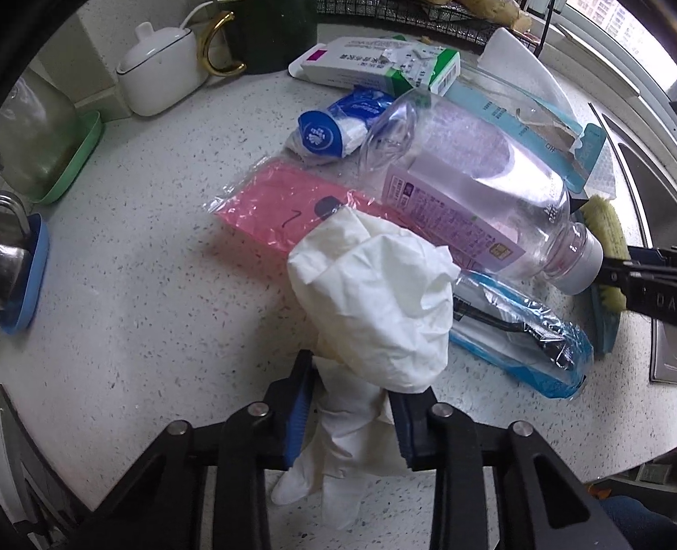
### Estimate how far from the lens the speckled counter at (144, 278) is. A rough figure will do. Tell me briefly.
Approximately 6 inches.

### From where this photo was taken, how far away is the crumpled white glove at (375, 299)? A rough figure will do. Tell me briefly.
3 inches, roughly.

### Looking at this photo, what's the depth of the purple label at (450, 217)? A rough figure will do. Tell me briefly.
Around 4 inches.

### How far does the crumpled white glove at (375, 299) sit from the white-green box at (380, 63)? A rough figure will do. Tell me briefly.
roughly 7 inches

